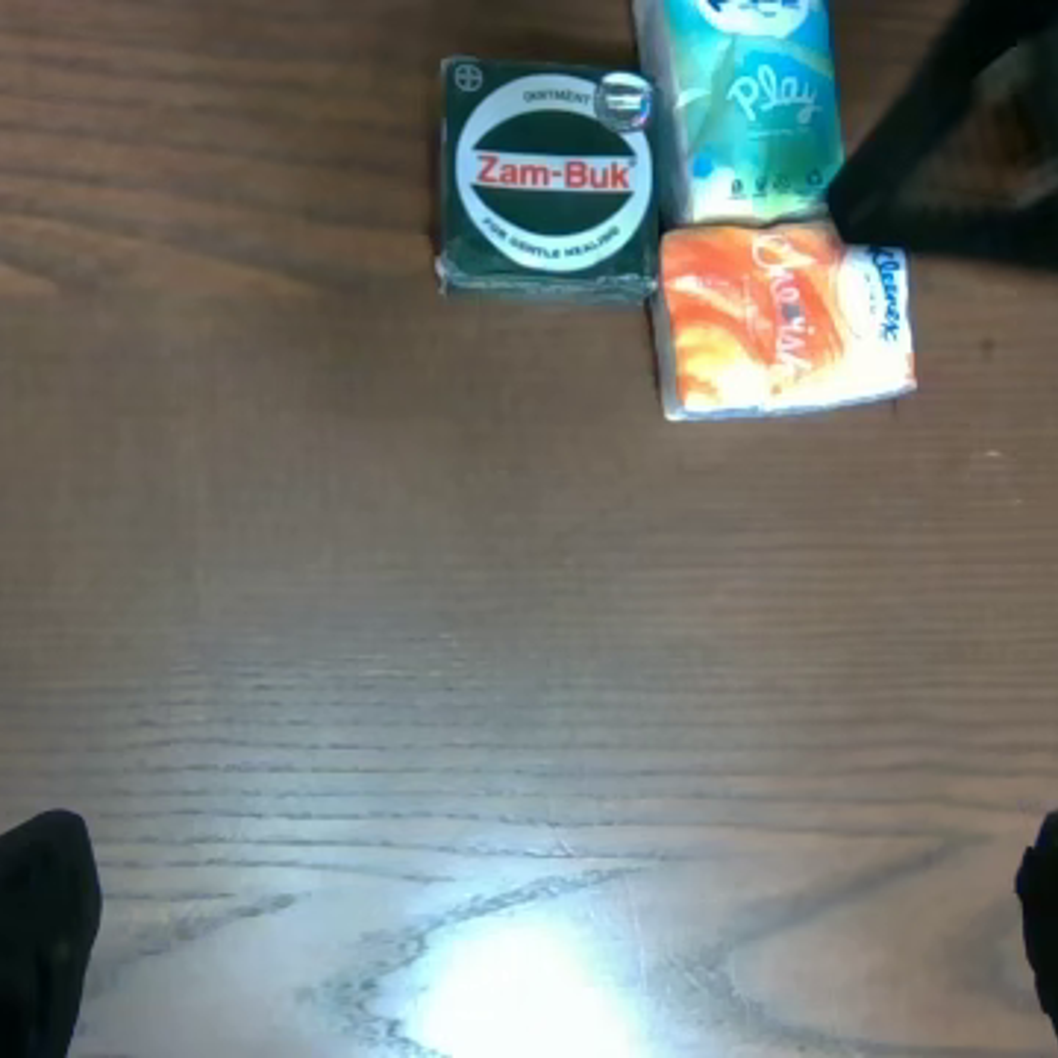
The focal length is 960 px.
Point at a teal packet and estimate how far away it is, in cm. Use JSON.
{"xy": [739, 54], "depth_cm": 26.7}
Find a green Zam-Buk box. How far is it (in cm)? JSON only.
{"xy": [551, 195], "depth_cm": 27.0}
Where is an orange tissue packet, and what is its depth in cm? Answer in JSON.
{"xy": [777, 312], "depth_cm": 27.3}
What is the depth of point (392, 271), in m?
0.289
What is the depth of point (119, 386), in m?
0.280
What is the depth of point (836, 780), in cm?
31.1
